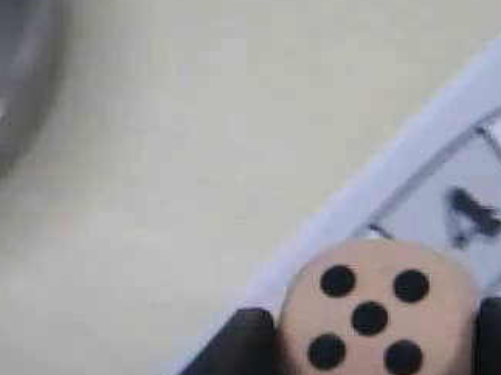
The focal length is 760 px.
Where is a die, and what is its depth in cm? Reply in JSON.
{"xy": [374, 324], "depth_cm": 10.9}
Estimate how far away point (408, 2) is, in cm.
28.8
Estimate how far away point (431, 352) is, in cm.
10.7
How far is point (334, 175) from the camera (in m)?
0.267
